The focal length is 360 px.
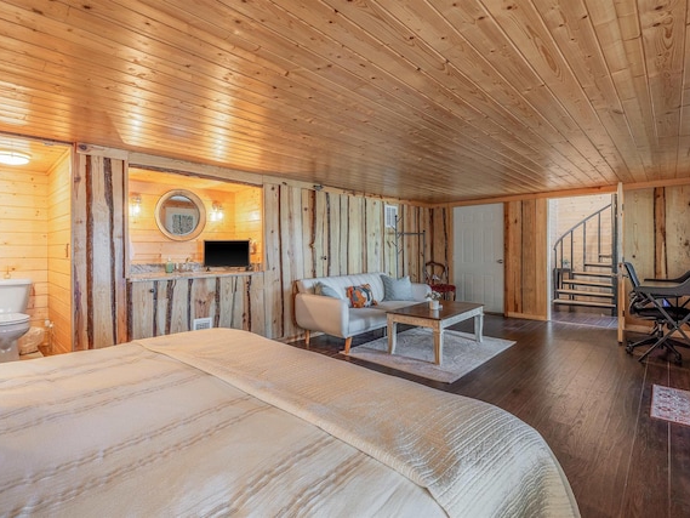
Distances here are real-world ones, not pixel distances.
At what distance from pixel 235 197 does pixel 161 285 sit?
2178 mm

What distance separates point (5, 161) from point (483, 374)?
15.8 ft

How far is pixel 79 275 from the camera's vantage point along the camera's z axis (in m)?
3.07

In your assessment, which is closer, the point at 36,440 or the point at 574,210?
the point at 36,440

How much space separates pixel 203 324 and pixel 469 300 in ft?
16.4

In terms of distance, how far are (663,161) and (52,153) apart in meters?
6.25

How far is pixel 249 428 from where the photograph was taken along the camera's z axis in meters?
1.03

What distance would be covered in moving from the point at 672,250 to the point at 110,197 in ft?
22.3

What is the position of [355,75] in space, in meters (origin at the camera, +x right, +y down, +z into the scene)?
(0.06, -1.00, 1.97)

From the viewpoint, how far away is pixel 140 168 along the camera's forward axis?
3470 mm

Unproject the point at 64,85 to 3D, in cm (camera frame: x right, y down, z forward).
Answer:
(-159, -98, 201)

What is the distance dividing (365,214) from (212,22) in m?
4.54

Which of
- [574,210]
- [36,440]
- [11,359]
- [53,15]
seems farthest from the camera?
[574,210]

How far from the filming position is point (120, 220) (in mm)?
3297

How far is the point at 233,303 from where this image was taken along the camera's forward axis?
4144 millimetres

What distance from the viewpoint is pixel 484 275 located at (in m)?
6.82

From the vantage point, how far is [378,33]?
1587 mm

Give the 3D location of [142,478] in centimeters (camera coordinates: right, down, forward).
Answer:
(-46, 50, 81)

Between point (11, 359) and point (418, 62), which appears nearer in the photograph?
point (418, 62)

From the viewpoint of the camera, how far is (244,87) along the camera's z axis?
2105 millimetres

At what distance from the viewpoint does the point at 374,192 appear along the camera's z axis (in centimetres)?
595

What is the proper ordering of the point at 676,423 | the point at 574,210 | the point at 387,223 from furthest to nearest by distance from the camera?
the point at 574,210
the point at 387,223
the point at 676,423

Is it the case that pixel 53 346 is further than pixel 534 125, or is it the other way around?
pixel 53 346
